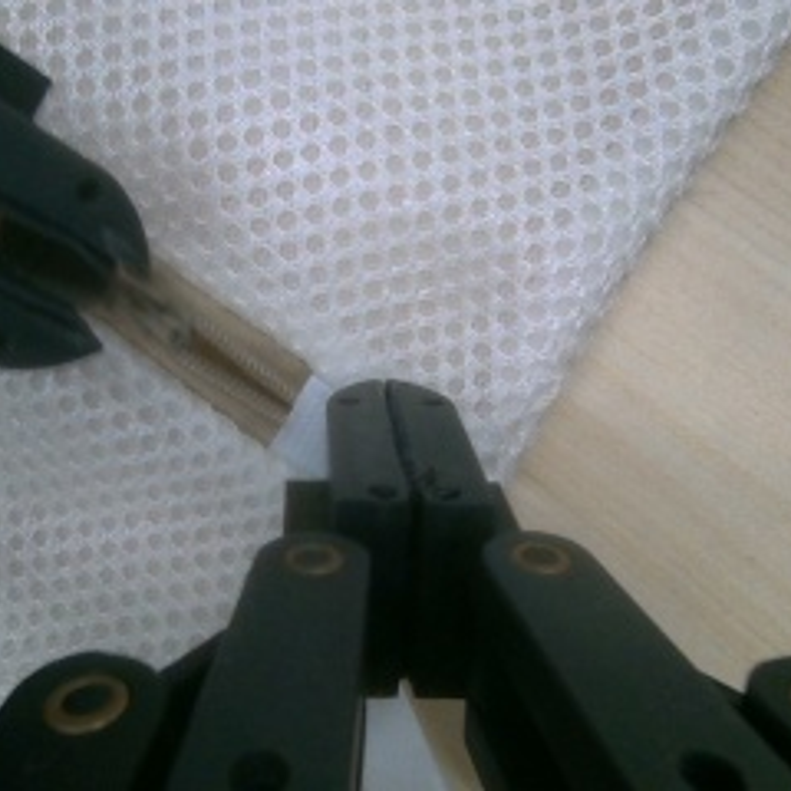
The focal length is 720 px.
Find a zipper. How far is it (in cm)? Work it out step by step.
Pixel: (176, 324)
Endpoints: (175, 377), (227, 308)
Apparent size = √((227 − 175)² + (377 − 308)²) = 86 px
True size ≈ 1.3 cm
Depth = focal length × true size ÷ apparent size = 720 × 1.3 ÷ 86 = 10.9 cm
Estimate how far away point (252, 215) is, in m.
0.113
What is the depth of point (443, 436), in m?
0.078
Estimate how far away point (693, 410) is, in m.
0.109
